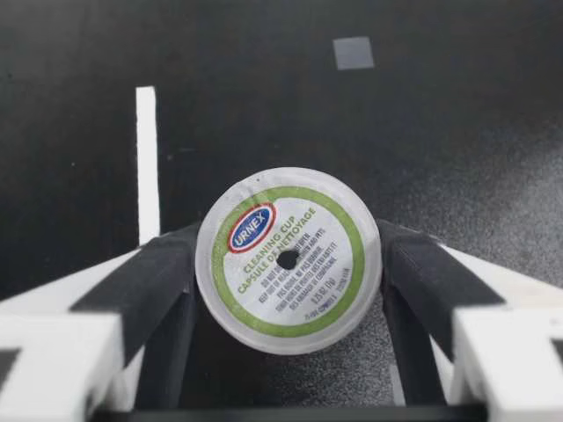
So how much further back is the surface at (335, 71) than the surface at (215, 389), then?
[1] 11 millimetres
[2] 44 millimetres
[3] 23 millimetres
[2] 44 millimetres

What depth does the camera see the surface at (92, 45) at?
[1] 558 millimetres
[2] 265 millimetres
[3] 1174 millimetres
[2] 265 millimetres

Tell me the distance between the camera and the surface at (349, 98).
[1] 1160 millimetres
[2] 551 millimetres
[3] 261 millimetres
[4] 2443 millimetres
[3] 261 millimetres

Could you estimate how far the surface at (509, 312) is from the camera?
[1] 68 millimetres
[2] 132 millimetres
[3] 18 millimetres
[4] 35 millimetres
[1] 68 millimetres

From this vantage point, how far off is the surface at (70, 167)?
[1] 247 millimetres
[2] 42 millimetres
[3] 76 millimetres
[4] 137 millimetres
[1] 247 millimetres

